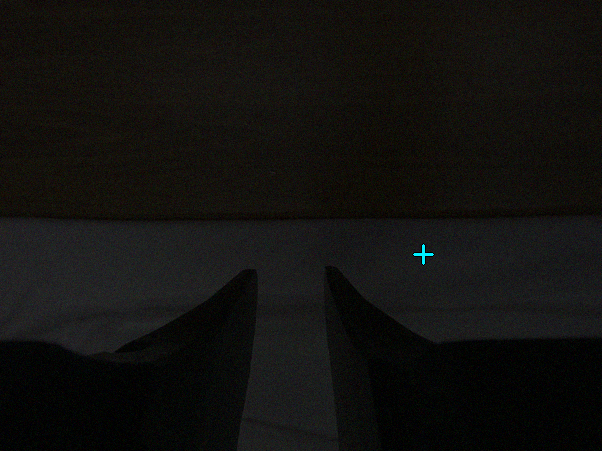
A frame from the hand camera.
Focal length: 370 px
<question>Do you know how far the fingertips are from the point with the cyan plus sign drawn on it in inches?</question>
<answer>Roughly 3 inches.</answer>
